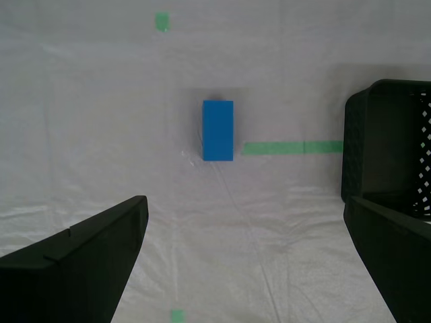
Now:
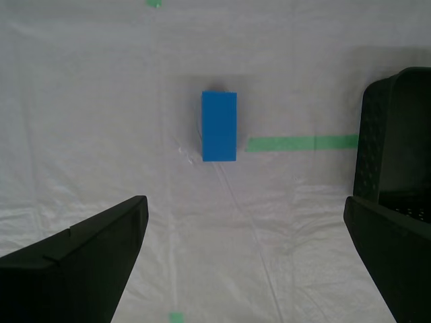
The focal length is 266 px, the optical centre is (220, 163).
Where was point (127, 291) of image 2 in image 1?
[131, 288]
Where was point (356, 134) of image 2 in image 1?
[341, 140]
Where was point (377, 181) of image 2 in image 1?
[360, 179]
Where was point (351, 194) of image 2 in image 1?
[340, 195]
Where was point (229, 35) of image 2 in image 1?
[226, 53]
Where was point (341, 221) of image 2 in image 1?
[332, 221]
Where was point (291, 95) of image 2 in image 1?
[281, 104]
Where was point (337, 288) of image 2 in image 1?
[330, 286]
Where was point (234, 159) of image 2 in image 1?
[232, 160]
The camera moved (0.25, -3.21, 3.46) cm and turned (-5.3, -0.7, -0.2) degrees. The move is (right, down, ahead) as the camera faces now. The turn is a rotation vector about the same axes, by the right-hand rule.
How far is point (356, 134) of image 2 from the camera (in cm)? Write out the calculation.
In image 1: (341, 140)
Lens distortion: small
Without the rotation = (341, 140) rotated by (5.3, 0.7, 0.2) degrees = (347, 115)
Parallax in y = 115 - 134 = -19 px
Pixels from centre = 115 - 163 = -48 px
Depth = (focal length * move down - pixels from centre * move ahead) / parallax = (266 * (-3.21) - (-48) * 3.46) / (-19) = (-853.86 - (-166.08)) / (-19) = -687.78 / (-19) = 36.2 cm
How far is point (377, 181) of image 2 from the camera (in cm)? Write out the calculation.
In image 1: (360, 179)
Lens distortion: small
Without the rotation = (360, 179) rotated by (5.3, 0.7, 0.2) degrees = (364, 155)
Parallax in y = 155 - 181 = -26 px
Pixels from centre = 155 - 163 = -8 px
Depth = (focal length * move down - pixels from centre * move ahead) / parallax = (266 * (-3.21) - (-8) * 3.46) / (-26) = (-853.86 - (-27.68)) / (-26) = -826.18 / (-26) = 31.8 cm
